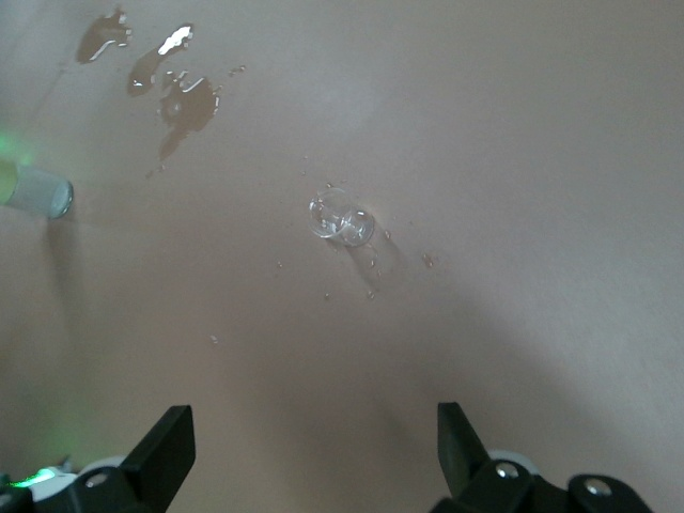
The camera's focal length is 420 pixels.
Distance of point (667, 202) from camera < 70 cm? Yes.
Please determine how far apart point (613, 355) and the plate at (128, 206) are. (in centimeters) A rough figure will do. Not found.
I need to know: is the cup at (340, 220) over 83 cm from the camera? No.
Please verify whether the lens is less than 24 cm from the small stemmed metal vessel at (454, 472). Not found.
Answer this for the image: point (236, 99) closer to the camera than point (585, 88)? No.
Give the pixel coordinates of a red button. Not in this picture.
